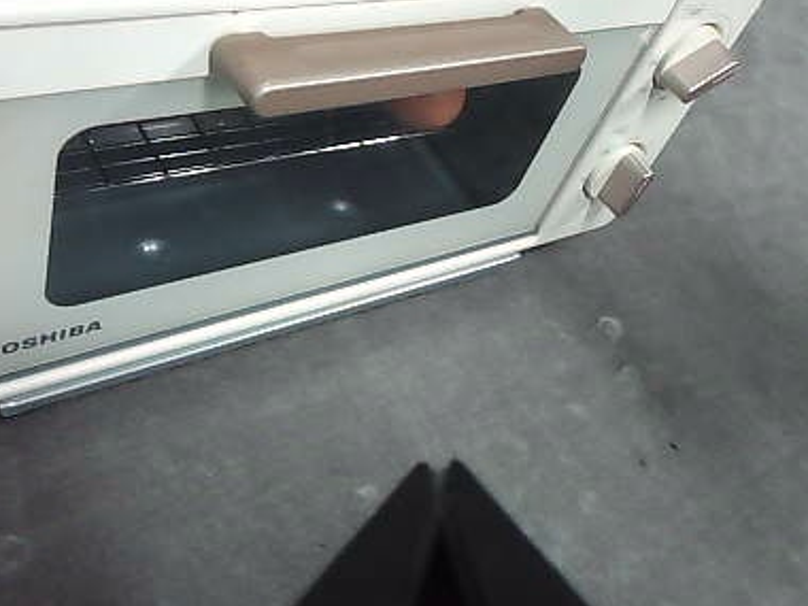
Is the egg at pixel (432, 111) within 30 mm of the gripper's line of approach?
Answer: Yes.
